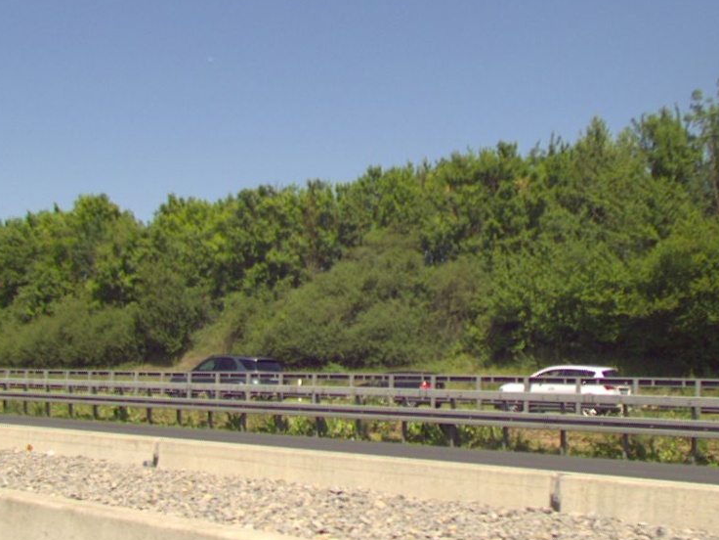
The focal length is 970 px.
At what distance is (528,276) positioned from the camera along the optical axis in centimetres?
4412

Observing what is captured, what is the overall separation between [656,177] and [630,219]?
2.30 meters

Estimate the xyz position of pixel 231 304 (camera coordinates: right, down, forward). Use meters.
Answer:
(-8.05, 2.10, 60.61)

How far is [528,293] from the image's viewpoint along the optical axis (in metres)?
43.8

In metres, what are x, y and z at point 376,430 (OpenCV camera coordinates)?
(0.42, 4.03, 24.97)

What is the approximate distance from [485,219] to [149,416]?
28.1 m

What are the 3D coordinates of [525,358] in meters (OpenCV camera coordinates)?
(7.52, 3.95, 44.64)

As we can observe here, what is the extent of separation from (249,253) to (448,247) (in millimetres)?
13800

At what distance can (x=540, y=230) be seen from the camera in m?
48.4

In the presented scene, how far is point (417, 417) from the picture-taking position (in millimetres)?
21571

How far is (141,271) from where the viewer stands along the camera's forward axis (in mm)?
66862

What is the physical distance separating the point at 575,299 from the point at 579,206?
8.68 metres

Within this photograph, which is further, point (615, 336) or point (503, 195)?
point (503, 195)

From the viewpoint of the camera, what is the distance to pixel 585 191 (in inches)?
1938

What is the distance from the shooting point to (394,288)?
169ft

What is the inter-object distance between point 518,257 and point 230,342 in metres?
20.5

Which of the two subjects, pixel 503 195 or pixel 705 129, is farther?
pixel 503 195

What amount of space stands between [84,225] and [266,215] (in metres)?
21.3

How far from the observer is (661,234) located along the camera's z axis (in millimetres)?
42146

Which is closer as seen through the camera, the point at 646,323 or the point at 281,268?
the point at 646,323

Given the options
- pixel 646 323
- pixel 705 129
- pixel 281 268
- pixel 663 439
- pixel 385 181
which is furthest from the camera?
pixel 385 181

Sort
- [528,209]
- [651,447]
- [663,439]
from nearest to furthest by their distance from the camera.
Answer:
[651,447] → [663,439] → [528,209]

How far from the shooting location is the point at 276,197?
202 ft
